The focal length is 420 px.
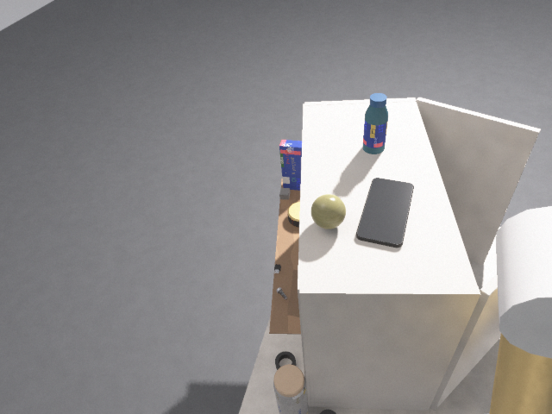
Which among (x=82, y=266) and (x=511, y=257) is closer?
(x=511, y=257)

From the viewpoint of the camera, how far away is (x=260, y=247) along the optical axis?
2199mm

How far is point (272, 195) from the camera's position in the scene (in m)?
2.478

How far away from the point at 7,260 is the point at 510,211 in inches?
106.91

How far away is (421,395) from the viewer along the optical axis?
82.5 centimetres

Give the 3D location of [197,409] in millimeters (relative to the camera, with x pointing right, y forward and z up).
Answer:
(-307, 1634, -787)

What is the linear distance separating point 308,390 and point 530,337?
54.0cm

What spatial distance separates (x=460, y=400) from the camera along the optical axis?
887 mm

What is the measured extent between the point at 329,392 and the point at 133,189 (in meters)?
2.098

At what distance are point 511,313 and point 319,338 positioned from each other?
364 millimetres

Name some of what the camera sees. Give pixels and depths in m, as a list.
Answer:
- jar [291, 390]: 0.780 m
- bottle [375, 124]: 0.773 m
- box [291, 163]: 1.322 m
- phone [385, 212]: 0.694 m

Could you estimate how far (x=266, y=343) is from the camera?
1016mm

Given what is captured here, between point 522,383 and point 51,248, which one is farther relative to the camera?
point 51,248

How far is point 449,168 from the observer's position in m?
1.003

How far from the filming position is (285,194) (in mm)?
1354

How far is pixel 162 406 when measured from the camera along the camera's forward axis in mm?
1652

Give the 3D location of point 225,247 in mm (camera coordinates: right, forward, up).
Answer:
(-267, 2219, -212)

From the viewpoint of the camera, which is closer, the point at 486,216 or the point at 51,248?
the point at 486,216
